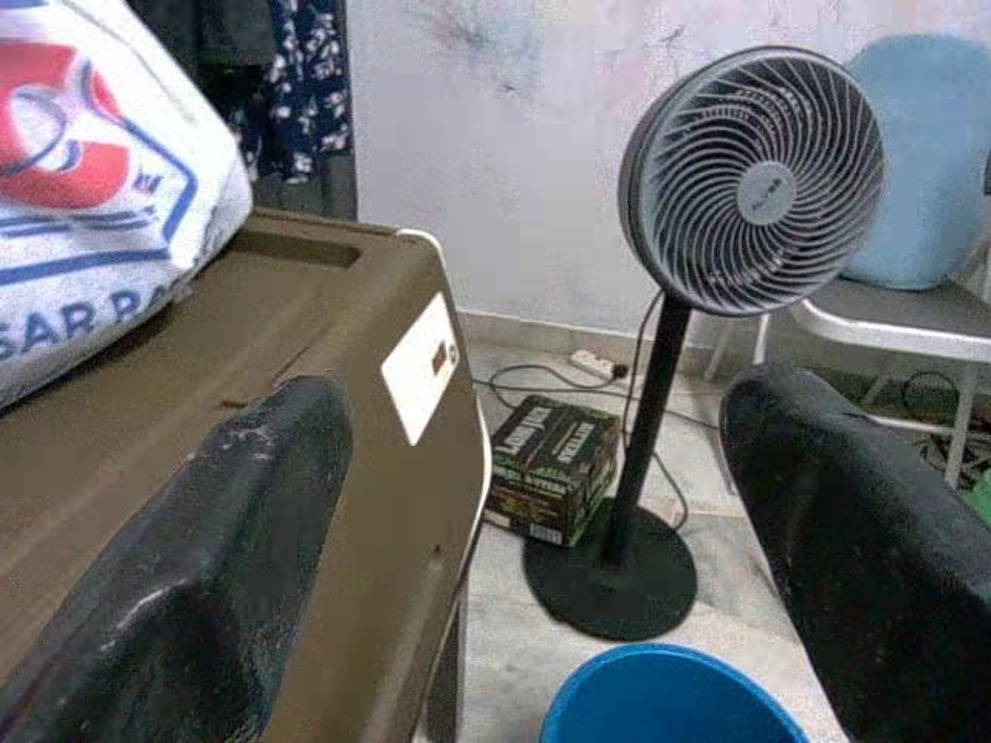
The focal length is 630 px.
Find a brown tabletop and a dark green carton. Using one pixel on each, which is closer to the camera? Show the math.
Brown tabletop: pixel (248, 333), depth ≈ 29.8 cm
Dark green carton: pixel (553, 469), depth ≈ 102.1 cm
Compare the depths: 29.8 < 102.1
Answer: brown tabletop
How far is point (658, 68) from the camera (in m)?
1.260
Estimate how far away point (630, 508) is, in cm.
98.1
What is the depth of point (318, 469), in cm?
8.5
